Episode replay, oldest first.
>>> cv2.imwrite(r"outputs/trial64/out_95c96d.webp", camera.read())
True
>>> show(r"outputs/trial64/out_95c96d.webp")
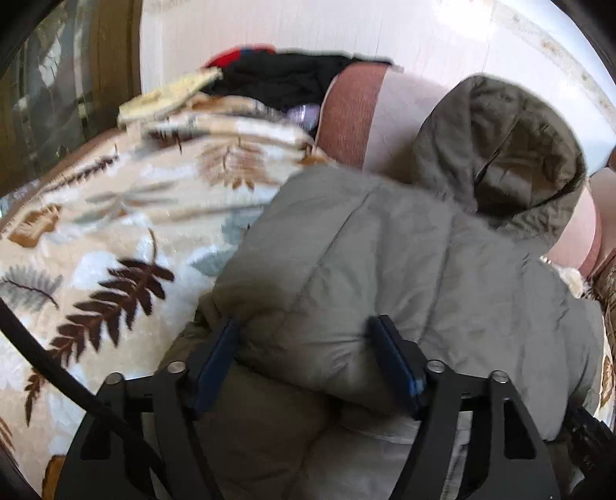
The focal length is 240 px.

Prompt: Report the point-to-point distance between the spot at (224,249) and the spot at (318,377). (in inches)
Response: 5.8

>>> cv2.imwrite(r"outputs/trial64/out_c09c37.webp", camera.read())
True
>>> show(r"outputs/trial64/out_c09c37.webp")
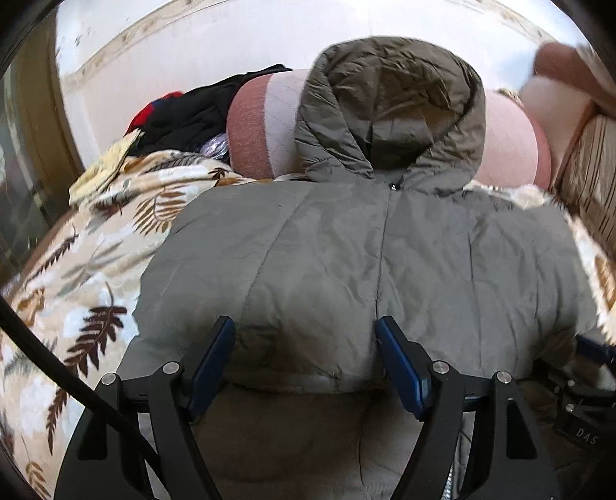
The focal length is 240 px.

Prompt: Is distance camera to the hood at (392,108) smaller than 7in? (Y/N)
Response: N

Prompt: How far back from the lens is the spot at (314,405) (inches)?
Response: 4.6

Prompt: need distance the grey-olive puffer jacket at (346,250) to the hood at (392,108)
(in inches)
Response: 9.8

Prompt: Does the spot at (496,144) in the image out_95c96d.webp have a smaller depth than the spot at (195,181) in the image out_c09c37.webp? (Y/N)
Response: Y

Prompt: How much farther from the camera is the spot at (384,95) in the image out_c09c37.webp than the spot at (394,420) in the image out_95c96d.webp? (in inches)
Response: 6.4

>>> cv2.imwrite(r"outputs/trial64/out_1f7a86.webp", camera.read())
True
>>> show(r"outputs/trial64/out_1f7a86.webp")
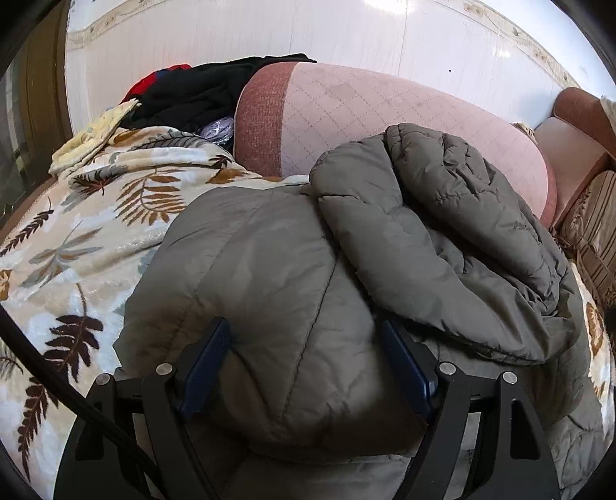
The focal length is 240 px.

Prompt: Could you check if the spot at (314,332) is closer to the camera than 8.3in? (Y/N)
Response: Y

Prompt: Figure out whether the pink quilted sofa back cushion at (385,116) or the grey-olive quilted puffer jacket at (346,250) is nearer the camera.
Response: grey-olive quilted puffer jacket

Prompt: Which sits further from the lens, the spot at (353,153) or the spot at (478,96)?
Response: spot at (478,96)

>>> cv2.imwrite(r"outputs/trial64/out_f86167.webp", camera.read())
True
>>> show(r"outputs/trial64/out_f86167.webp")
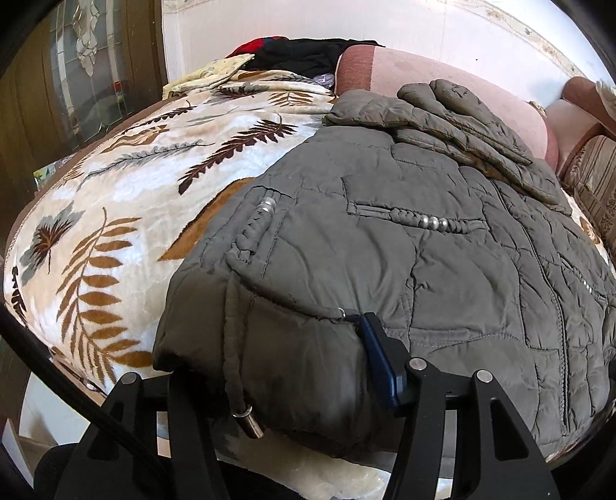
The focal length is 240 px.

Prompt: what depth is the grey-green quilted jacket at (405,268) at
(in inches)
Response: 5.4

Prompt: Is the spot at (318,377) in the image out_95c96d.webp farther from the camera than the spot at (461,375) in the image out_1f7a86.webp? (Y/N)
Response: Y

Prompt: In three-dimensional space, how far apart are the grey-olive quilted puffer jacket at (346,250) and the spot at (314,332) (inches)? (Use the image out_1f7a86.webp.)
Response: 1.9

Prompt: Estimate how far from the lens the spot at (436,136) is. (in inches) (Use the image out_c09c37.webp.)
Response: 10.5

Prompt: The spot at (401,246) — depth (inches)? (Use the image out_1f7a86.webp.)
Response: 4.5

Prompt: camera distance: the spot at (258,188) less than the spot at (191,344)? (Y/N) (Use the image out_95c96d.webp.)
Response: N

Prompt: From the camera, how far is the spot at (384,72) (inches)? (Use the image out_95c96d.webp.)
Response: 13.2

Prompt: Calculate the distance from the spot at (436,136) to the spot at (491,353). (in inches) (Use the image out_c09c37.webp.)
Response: 11.5

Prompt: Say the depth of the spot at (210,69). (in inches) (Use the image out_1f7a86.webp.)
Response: 16.2

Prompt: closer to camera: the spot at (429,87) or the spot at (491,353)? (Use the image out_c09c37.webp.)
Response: spot at (491,353)

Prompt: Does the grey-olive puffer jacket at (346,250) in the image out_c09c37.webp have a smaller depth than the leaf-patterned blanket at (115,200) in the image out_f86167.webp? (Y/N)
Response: Y

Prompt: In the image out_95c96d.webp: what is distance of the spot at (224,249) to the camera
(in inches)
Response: 8.1

